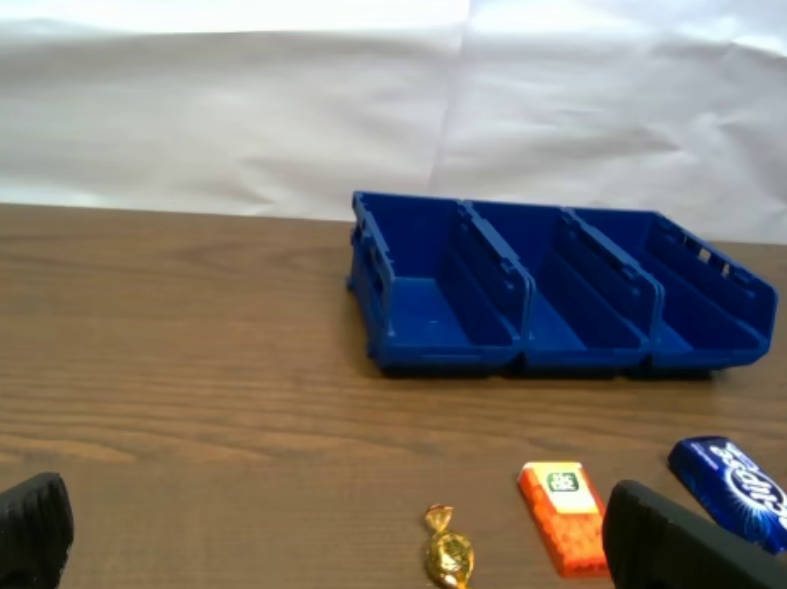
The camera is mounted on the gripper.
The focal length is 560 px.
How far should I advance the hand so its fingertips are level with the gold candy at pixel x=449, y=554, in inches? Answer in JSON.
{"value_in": 4.8}
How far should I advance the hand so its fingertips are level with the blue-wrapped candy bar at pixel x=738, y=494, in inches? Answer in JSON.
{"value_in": 6.7}
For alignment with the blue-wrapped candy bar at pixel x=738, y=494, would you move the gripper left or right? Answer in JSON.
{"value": "right"}
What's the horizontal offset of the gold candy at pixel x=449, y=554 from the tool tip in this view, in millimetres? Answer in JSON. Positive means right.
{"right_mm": 53}
